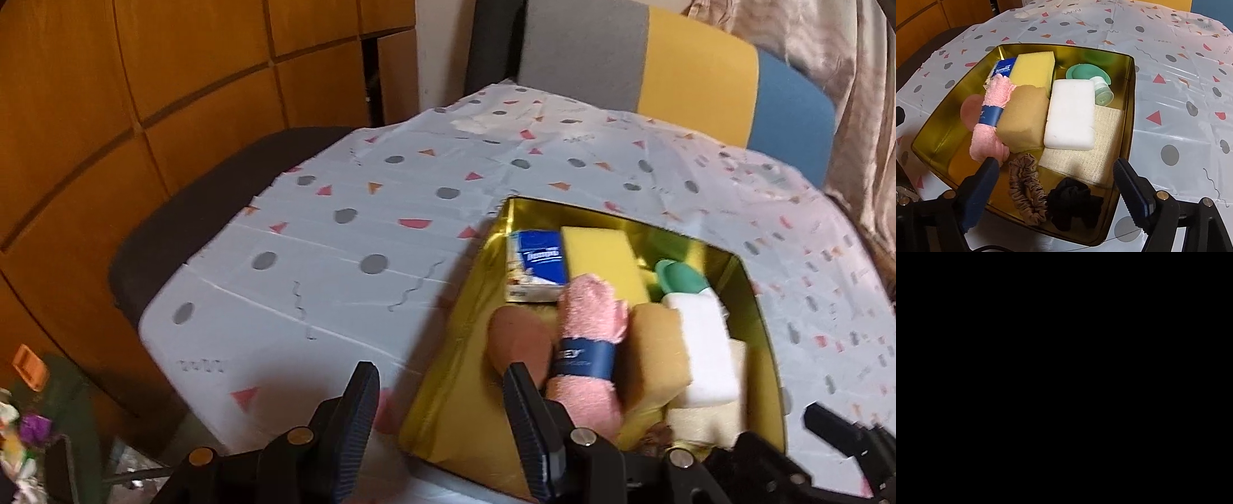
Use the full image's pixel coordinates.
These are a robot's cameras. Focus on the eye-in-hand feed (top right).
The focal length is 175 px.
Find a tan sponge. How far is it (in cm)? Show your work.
Location: (1024, 120)
Endpoints: (1000, 116), (1046, 122)
Size in pixels = sqrt((1046 - 1000)**2 + (122 - 116)**2) = 46 px
True size ~ 5.3 cm
Distance = focal length * true size / size in pixels = 175 * 5.3 / 46 = 20.2 cm
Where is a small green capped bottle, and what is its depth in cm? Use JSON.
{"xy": [1102, 92], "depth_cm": 23.9}
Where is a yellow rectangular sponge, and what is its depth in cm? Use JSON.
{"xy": [1033, 69], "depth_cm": 28.2}
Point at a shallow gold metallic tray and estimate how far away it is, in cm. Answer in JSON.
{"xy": [1131, 95], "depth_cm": 21.8}
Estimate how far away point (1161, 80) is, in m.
0.288
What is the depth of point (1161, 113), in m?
0.243
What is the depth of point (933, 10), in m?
0.634
